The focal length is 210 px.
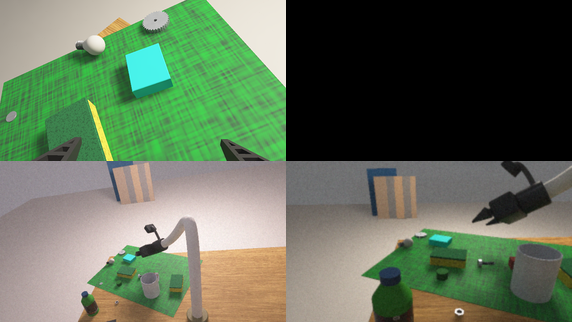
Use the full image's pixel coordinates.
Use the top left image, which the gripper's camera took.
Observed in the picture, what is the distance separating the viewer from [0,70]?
1.611 meters

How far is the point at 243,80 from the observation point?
0.871 ft

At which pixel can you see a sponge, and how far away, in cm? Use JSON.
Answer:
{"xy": [79, 125], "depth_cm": 26.6}

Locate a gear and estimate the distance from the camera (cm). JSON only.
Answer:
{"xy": [156, 21], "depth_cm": 36.3}

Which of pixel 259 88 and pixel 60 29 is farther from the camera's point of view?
pixel 60 29

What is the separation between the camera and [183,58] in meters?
0.313

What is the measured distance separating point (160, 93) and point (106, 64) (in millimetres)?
118

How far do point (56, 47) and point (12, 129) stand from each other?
134.5 centimetres

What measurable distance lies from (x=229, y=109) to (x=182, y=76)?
0.256 feet

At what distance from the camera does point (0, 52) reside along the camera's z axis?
1.761 meters

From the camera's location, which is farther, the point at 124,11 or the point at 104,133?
the point at 124,11

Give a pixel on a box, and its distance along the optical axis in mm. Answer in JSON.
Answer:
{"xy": [147, 71], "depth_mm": 291}

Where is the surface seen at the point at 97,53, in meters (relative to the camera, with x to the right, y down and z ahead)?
(-0.079, -0.047, 0.358)

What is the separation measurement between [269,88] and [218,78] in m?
0.060

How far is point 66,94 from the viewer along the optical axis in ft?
1.131

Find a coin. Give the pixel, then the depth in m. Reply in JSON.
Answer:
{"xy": [11, 116], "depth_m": 0.352}

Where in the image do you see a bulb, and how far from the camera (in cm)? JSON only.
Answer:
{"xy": [91, 45], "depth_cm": 34.7}

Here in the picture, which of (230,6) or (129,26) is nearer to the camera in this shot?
(129,26)

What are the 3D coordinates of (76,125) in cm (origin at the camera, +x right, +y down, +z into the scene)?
(-8.7, 5.9, 26.8)

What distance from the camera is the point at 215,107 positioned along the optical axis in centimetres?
25.7

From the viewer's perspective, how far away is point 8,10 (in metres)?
2.169

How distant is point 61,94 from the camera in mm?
347
